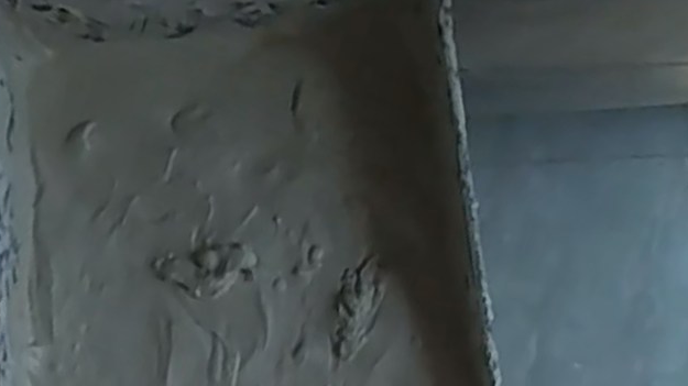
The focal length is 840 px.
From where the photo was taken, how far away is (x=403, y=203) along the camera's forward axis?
1.717 ft

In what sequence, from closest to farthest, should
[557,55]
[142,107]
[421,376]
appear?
1. [421,376]
2. [142,107]
3. [557,55]

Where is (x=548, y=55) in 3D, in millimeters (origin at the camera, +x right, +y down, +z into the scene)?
(161, -107, 677)

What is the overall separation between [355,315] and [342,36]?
0.596 feet

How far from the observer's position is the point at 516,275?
3.270 ft

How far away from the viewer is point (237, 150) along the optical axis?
21.15 inches

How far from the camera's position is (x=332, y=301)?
50.2cm

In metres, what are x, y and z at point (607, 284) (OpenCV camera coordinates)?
(0.309, 0.109, 0.984)

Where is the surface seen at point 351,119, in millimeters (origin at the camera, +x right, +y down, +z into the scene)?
(5, -46, 543)

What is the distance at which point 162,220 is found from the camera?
0.52 meters

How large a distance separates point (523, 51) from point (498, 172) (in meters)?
0.38

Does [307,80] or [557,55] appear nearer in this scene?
[307,80]

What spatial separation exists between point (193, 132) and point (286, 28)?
9.1cm

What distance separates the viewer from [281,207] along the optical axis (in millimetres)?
526

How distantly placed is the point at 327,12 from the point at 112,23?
0.440 ft

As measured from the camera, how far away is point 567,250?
99.4cm

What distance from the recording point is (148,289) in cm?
50.1

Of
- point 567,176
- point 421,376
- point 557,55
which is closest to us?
point 421,376

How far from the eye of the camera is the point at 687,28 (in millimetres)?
623

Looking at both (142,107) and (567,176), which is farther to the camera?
(567,176)

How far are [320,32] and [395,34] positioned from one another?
48 mm

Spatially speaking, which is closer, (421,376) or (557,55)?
(421,376)

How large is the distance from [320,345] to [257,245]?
7.4 cm
